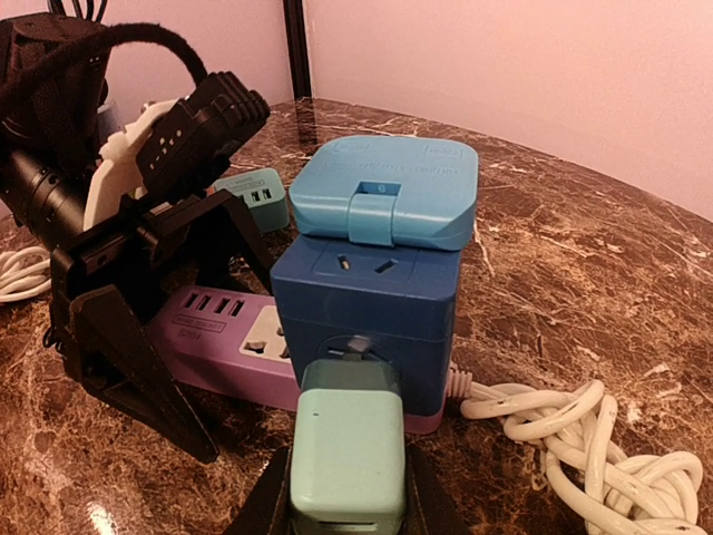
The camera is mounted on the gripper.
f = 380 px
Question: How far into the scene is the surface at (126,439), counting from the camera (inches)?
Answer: 6.5 inches.

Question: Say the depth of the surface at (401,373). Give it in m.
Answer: 0.125 meters.

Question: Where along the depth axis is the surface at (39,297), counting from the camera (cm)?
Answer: 26.5 centimeters.

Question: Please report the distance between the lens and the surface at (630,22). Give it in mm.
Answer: 294 millimeters.

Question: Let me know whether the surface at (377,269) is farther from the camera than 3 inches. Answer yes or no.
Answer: Yes.

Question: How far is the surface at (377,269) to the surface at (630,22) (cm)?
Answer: 46.7 centimeters.

